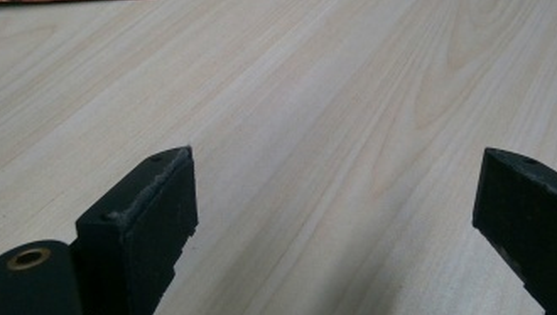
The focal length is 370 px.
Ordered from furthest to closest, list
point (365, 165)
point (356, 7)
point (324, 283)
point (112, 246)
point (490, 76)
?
point (356, 7) → point (490, 76) → point (365, 165) → point (324, 283) → point (112, 246)

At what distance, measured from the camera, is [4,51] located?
0.171 metres

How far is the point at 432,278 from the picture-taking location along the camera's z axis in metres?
0.126

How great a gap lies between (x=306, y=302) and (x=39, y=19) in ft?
0.589

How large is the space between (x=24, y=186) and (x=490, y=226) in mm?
155

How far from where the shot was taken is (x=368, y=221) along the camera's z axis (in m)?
0.136

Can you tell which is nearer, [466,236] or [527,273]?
[527,273]

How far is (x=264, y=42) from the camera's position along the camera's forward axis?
0.178 meters

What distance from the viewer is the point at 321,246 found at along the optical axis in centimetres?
13.1

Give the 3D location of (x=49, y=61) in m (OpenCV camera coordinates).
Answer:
(-0.102, -0.043, 0.169)

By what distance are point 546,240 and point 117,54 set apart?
0.176 m

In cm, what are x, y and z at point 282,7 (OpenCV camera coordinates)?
(0.2, -8.0, 19.1)

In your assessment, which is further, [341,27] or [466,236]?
[341,27]

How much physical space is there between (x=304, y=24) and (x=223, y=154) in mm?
84

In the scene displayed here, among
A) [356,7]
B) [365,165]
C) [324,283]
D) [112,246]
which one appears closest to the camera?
[112,246]

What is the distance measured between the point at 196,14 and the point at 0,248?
12.9 cm

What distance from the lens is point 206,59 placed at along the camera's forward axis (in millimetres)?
172

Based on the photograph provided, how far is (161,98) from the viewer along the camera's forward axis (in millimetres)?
161

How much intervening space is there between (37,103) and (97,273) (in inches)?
4.81

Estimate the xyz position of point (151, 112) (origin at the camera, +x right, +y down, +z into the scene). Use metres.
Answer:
(-0.053, -0.019, 0.157)

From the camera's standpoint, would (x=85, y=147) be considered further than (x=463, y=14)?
No

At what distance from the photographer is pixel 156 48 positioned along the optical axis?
17.5 cm

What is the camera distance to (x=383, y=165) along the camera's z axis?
147mm
